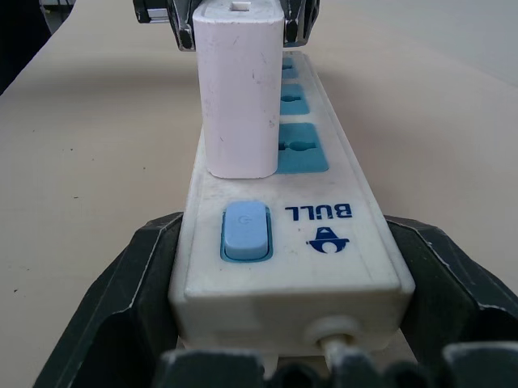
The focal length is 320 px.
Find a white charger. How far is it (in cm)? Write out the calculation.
Pixel: (242, 92)
Edge pixels: (200, 89), (280, 89)
Size in the image = 280 - 200 = 80 px
Actual size ≈ 2.0 cm
Depth = focal length * actual size / size in the image = 320 * 2.0 / 80 = 8.0 cm
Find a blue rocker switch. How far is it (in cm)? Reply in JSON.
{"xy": [245, 231], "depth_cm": 7.5}
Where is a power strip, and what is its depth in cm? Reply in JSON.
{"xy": [284, 243], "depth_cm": 7.6}
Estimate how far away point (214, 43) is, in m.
0.072
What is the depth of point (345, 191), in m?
0.090
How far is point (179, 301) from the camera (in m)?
0.067
